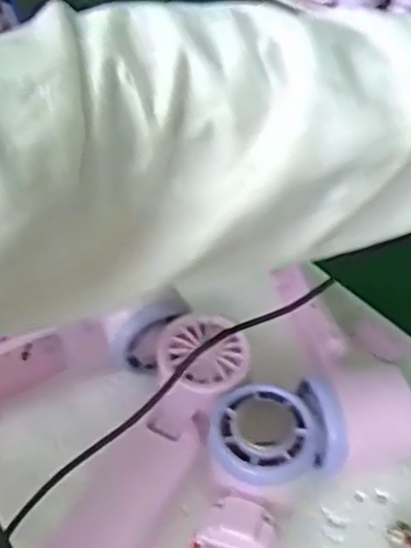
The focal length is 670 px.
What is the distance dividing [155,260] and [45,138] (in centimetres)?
6.8

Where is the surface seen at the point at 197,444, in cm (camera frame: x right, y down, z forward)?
(-0.4, 9.2, 37.2)

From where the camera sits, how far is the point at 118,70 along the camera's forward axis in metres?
0.234

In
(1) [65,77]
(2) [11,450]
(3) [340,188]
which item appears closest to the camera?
(1) [65,77]

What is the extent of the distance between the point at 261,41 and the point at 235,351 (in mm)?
189

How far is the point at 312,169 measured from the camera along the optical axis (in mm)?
251

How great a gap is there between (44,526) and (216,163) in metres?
0.213

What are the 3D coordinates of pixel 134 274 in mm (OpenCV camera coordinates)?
(-28, 0, 268)

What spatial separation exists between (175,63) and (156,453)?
0.710ft

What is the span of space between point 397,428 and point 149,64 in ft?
0.813

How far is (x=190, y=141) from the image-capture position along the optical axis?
0.828ft

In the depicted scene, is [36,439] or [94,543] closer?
[94,543]

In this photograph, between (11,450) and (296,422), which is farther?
(11,450)

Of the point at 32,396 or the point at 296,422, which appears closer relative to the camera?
the point at 296,422

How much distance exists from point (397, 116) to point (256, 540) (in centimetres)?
21.3

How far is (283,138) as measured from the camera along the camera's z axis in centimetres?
25.0

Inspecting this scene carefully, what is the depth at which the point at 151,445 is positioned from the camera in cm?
37.0

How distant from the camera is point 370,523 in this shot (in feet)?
1.222

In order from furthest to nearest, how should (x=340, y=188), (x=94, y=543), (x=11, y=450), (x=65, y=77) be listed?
(x=11, y=450) → (x=94, y=543) → (x=340, y=188) → (x=65, y=77)

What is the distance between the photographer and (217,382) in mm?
374

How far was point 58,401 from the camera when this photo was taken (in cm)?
42.5

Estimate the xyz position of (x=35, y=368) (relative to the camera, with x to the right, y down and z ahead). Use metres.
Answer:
(-0.105, 0.058, 0.422)

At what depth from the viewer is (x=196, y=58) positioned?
24.1cm
